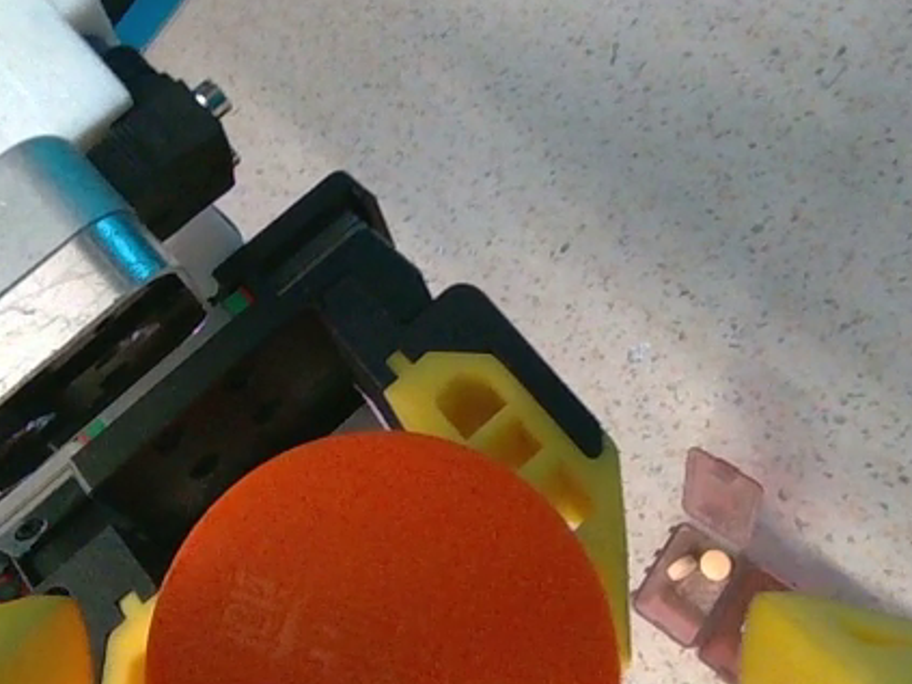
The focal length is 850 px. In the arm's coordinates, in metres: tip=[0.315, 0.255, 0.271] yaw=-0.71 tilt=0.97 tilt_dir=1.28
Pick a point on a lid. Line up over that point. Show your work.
Lid: at (384, 648)
Going straight down, the gripper lands at: (412, 637)
Error right in the image: about 0.003 m
Error up in the image: about -0.002 m
Image right, in the arm's axes = (cos(yaw), sin(yaw)) = (cos(-0.71), sin(-0.71)) = (0.758, -0.652)
Image up, in the arm's axes = (-sin(yaw), cos(yaw)) = (0.652, 0.758)
Move = error right * image right + error up * image up = 0.003 * (0.758, -0.652) + (-0.002) * (0.652, 0.758) = (0.001, -0.003) m
New position = tip + move = (0.315, 0.255) + (0.001, -0.003) = (0.316, 0.252) m
Length of the move = sqrt(0.001^2 + (-0.003)^2) = 0.003 m
Lined up before the move (within 0.02 m)? 0.003 < 0.02, so yes
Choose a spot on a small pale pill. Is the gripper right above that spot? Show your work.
Small pale pill: at (714, 564)
Going straight down, the gripper lands at: (412, 637)
Error right in the image: about -0.016 m (measured in the arm's xy plane; from this camera angle, the point appears right of the landing spot)
Error up in the image: about 0.031 m
Image right, in the arm's axes = (cos(yaw), sin(yaw)) = (cos(-0.71), sin(-0.71)) = (0.758, -0.652)
Image up, in the arm's axes = (-sin(yaw), cos(yaw)) = (0.652, 0.758)
Move = error right * image right + error up * image up = -0.016 * (0.758, -0.652) + 0.031 * (0.652, 0.758) = (0.008, 0.034) m
New position = tip + move = (0.315, 0.255) + (0.008, 0.034) = (0.323, 0.289) m
Length of the move = sqrt(0.008^2 + 0.034^2) = 0.035 m
Lined up (within 0.02 m)? 0.035 >= 0.02, so no
